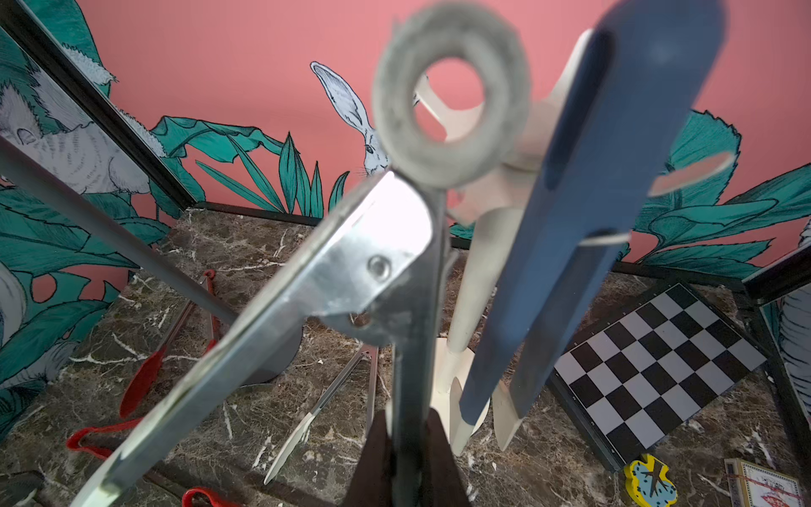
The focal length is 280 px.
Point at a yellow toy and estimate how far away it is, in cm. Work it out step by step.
Position in the image: (649, 486)
Edge pixels: (627, 490), (665, 476)
Size in pixels = sqrt((665 - 627)^2 + (490 - 476)^2) = 40 px
True size ≈ 5.0 cm
Depth = focal length * true size / size in pixels = 280 * 5.0 / 40 = 35.0 cm
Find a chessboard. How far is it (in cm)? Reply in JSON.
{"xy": [643, 368], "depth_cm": 39.6}
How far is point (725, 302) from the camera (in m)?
0.462
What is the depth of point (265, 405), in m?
0.439
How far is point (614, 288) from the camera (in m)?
0.492
